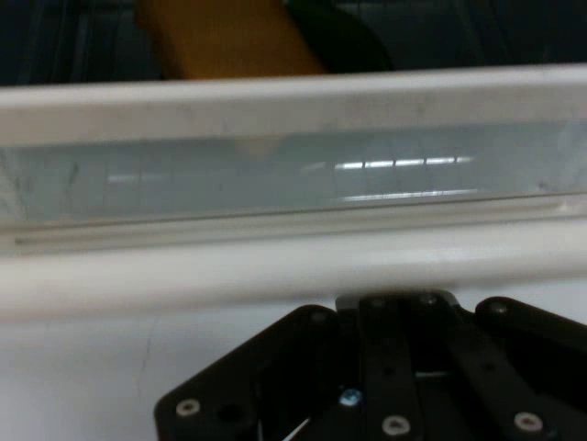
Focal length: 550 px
Query: which is nearer, the spot at <336, 321> or the spot at <492, 368>
Result: the spot at <492, 368>
Query: Checking: how far is the spot at <463, 357> from my camera right now (inches)?
Result: 4.4in
Query: What depth would a depth sensor at the camera report for the spot at <232, 378> (inches)?
Result: 4.6in
